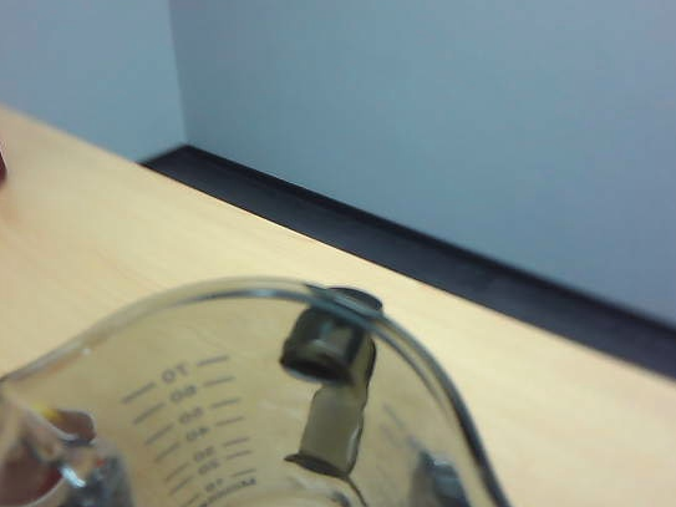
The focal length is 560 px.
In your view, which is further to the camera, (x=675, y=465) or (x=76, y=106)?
(x=76, y=106)

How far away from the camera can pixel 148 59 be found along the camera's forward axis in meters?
2.185

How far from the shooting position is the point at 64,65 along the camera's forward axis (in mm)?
1929

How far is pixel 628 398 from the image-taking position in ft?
1.610

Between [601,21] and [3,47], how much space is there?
1.712 meters

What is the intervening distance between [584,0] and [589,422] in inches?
46.17

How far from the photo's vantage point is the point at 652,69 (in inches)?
51.43

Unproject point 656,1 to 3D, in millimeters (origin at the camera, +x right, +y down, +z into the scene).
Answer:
(689, -544, 1239)

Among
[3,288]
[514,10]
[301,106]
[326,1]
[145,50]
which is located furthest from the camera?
[145,50]

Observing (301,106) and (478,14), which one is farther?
(301,106)

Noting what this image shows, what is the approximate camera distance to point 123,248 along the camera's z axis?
64.9cm

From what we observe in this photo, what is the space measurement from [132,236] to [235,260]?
0.448 ft

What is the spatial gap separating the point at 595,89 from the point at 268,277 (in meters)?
1.136

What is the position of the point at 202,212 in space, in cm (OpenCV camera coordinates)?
(-17.5, -5.3, 72.3)

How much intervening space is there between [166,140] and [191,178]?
8.12 inches

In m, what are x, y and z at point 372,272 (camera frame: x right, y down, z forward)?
(0.039, 0.021, 0.629)

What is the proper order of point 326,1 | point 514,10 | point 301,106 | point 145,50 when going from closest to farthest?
point 514,10, point 326,1, point 301,106, point 145,50

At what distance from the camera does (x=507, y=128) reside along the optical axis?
5.174 feet

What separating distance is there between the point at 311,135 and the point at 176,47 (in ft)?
2.354

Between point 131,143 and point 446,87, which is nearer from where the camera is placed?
point 446,87

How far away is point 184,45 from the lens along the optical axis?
86.63 inches

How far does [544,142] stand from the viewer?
1.536 m

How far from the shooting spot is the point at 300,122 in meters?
2.014
